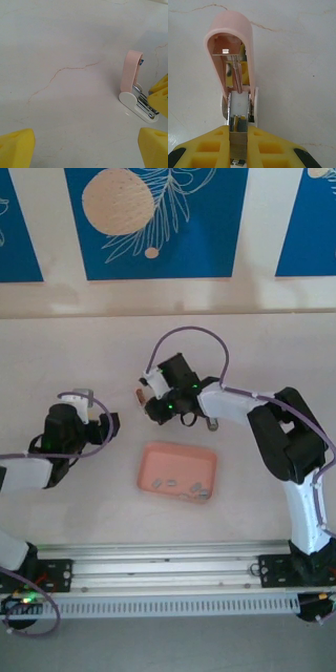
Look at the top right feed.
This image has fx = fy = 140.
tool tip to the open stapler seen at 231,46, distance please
0.059 metres
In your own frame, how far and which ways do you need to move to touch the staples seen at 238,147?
left by 0.001 metres, down by 0.004 metres and back by 0.009 metres
